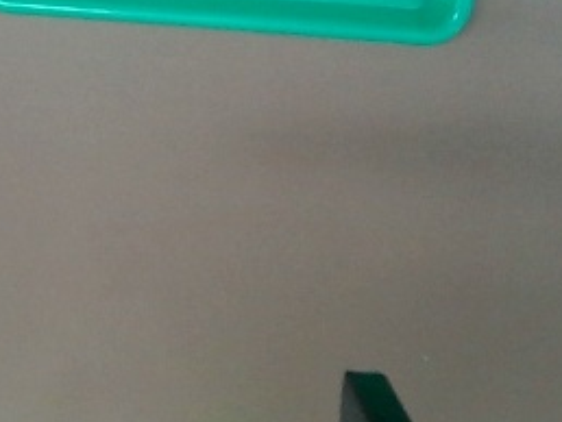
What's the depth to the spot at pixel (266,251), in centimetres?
Around 65.2 centimetres.
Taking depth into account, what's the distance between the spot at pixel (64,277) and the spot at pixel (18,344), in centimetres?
~7.1 centimetres
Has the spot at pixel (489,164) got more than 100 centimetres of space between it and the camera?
no
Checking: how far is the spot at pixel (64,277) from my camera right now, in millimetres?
The camera is 645 millimetres from the spot at pixel (64,277).
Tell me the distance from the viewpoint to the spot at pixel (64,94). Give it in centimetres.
Roughly 59.0 centimetres from the viewpoint.
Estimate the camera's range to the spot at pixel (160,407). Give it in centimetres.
69.7 centimetres.
